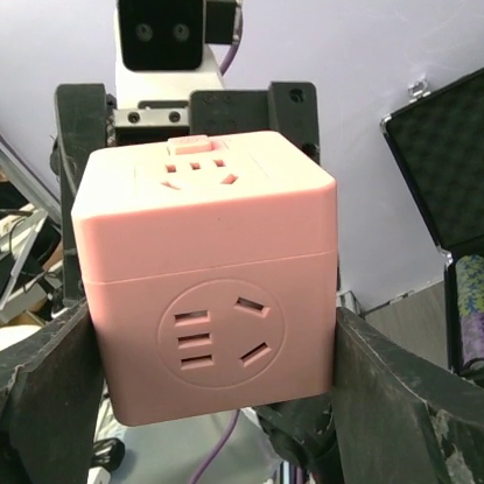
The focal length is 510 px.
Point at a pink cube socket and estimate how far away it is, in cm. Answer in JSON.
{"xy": [204, 212], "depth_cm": 11.4}
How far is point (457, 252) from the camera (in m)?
0.670
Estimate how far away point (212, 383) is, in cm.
13.3
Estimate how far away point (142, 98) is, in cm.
25.3
